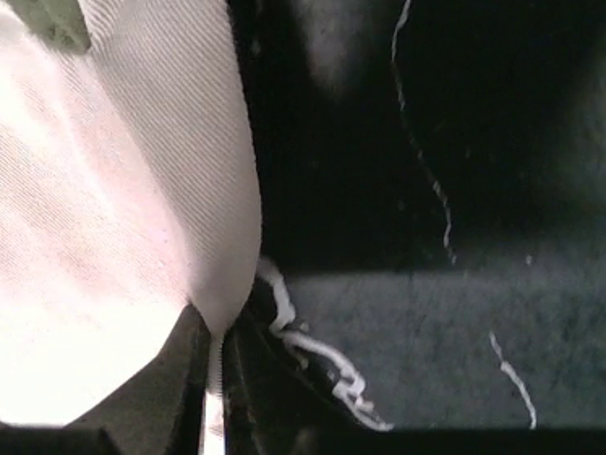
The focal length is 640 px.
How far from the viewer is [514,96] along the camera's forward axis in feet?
0.325

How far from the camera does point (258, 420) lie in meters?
0.080

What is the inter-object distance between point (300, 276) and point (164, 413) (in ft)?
0.229

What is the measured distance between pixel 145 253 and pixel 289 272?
0.034 meters

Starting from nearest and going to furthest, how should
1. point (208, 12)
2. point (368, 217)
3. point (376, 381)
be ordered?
point (208, 12)
point (368, 217)
point (376, 381)

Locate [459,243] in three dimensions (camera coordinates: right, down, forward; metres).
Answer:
(0.029, 0.003, 0.124)

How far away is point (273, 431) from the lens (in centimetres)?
7.5

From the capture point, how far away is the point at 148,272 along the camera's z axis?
136 millimetres

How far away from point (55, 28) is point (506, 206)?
8.0 centimetres

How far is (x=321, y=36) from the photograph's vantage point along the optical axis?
0.102 m

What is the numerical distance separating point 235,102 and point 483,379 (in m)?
0.090

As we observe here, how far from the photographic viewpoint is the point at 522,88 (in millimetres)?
98

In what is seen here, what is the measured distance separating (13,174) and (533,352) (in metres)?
0.115

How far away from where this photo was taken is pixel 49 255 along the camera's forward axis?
0.141 metres

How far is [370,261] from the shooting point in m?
0.135

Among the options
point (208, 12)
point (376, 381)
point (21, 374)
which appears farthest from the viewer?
point (21, 374)

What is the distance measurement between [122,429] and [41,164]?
0.068 meters

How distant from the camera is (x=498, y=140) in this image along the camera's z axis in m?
0.105

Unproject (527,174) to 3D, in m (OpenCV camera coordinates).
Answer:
(0.036, -0.009, 0.108)

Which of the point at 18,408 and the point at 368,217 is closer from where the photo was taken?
the point at 368,217

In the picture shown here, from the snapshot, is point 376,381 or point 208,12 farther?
point 376,381

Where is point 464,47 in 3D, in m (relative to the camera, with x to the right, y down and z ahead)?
(0.023, -0.026, 0.096)

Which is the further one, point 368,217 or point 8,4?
point 368,217
